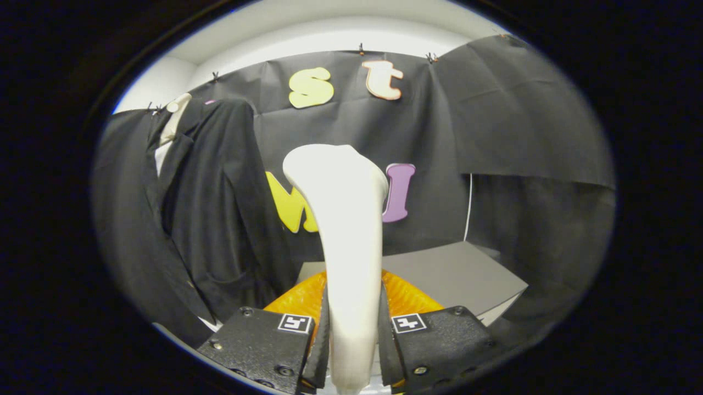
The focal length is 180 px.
Prompt: What distance separates the spot at x=243, y=229 from the flat grey tabletop near x=467, y=274?
Response: 49.7 cm.

Prompt: What's the distance from my viewpoint to the spot at x=243, y=229?
Response: 24.9 cm.

Prompt: How far is the spot at x=430, y=150 away from the spot at x=311, y=79?
Response: 65.8 cm.

Prompt: How far off is the spot at x=236, y=179 from the spot at x=259, y=294?
Response: 25.0 cm.

Prompt: Along the viewing direction, how far away is the spot at x=430, y=150?
Response: 73.3 cm.

Prompt: The flat grey tabletop near x=467, y=274 vs the spot at x=496, y=241: is the first one farther from the camera? Reply YES or NO.
Response: NO.

Prompt: Of the two, the spot at x=236, y=179 and the spot at x=311, y=79, which one is farther back?
Response: The spot at x=311, y=79.

